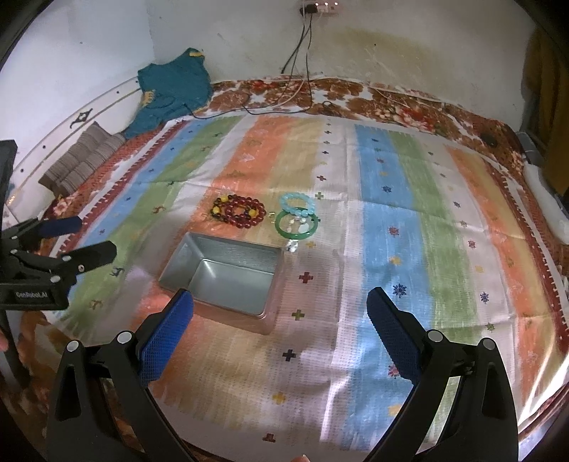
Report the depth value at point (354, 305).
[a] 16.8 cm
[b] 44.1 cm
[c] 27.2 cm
c

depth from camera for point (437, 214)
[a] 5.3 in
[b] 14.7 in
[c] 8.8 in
b

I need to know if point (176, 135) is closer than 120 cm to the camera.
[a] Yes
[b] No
a

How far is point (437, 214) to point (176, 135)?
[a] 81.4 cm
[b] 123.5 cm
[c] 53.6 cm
a

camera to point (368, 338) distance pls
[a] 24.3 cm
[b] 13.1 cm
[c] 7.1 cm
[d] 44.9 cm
a

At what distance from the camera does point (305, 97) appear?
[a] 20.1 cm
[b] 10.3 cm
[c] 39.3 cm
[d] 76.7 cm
d

